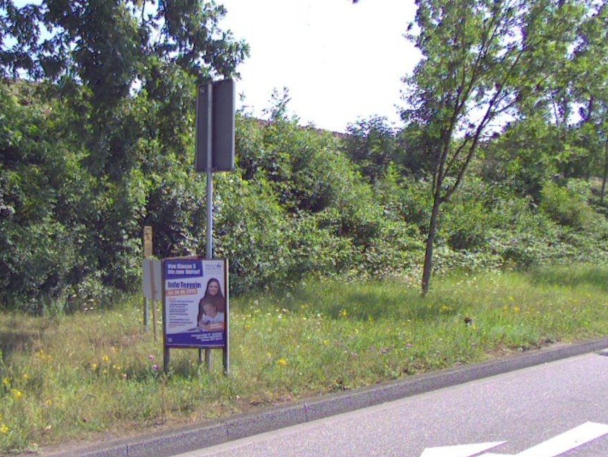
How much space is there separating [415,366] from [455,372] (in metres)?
0.50

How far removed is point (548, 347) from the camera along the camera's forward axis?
414 inches

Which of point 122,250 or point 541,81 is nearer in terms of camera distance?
point 122,250

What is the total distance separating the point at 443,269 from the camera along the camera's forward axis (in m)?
20.5

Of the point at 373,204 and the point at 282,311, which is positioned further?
the point at 373,204

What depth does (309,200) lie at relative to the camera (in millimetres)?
21131

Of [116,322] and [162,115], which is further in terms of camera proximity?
[116,322]

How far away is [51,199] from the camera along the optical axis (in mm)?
12911

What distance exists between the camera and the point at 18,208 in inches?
533

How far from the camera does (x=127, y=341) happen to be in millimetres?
8614

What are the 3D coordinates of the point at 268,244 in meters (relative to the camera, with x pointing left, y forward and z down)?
(0.83, 16.26, 0.35)

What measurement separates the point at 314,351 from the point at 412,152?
76.0 ft

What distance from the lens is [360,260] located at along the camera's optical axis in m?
19.2

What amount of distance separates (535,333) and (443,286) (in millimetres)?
7500

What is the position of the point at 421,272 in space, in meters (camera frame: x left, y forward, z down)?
(-2.81, 18.42, 1.07)

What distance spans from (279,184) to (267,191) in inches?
33.8

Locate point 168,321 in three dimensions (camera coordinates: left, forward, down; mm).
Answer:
(1368, 6998, 911)

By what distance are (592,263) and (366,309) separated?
666 inches

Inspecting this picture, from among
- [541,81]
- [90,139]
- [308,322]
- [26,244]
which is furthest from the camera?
[541,81]

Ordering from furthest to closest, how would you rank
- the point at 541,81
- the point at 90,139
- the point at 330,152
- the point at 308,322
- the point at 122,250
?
1. the point at 330,152
2. the point at 541,81
3. the point at 122,250
4. the point at 308,322
5. the point at 90,139

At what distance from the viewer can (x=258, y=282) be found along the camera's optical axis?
600 inches

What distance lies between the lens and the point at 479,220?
2371 centimetres

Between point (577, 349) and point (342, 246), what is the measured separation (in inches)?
321
